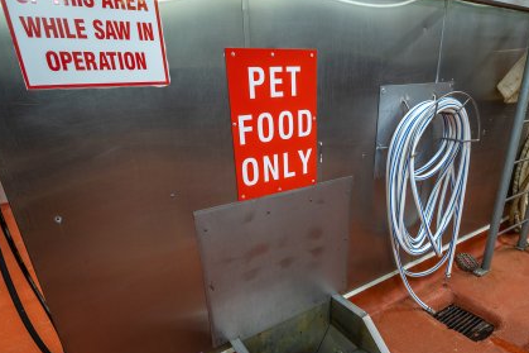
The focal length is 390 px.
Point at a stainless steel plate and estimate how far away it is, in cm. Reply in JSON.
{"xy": [273, 257], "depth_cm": 142.8}
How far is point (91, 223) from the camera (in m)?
1.08
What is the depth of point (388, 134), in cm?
157.3
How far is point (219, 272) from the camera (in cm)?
132.2
